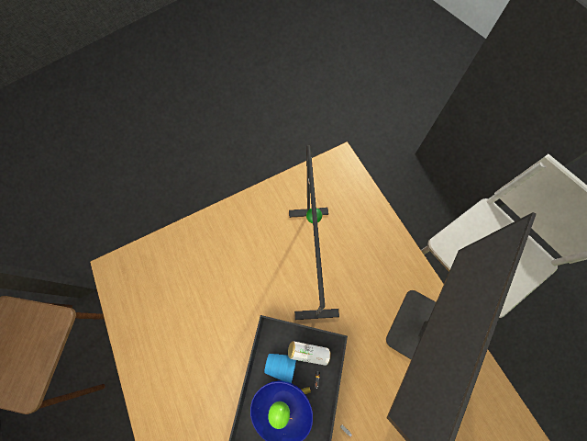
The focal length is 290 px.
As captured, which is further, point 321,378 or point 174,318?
point 174,318

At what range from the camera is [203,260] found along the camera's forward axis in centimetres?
115.5

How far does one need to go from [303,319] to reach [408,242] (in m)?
0.501

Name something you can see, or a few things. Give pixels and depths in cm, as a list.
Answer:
- can [309,353]: 93.9 cm
- cup [280,367]: 93.8 cm
- bowl [294,405]: 95.1 cm
- monitor [452,334]: 76.1 cm

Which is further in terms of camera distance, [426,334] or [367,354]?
[367,354]

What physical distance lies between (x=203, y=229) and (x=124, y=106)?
1816 millimetres

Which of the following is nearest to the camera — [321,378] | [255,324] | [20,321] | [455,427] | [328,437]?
[455,427]

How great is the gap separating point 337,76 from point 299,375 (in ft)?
7.206

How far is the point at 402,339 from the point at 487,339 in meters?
0.437

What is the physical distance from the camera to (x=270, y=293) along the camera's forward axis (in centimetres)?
109.9

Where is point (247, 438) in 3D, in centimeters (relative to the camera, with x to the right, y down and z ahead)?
(-14.9, 70.2, 94.4)

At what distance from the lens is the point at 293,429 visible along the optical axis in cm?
93.2

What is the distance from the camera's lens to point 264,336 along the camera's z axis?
104.6 cm

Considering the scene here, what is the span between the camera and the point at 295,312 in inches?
41.71

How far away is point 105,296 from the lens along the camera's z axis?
1.126 meters

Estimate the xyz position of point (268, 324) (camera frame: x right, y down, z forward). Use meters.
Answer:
(-0.091, 0.376, 1.059)

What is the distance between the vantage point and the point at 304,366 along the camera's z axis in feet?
3.305

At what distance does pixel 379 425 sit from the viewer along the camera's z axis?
94.1 centimetres
